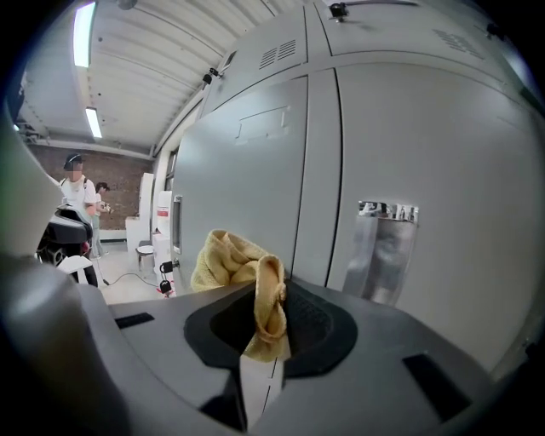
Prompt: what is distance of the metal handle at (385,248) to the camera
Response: ~6.8 cm

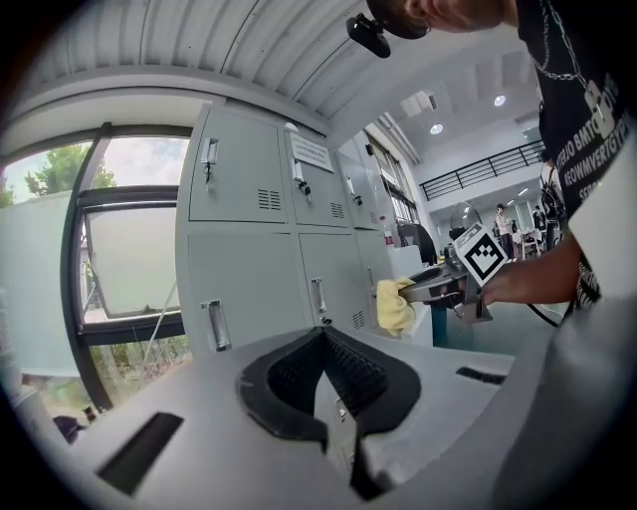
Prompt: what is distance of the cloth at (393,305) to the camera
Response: ~23.7 cm

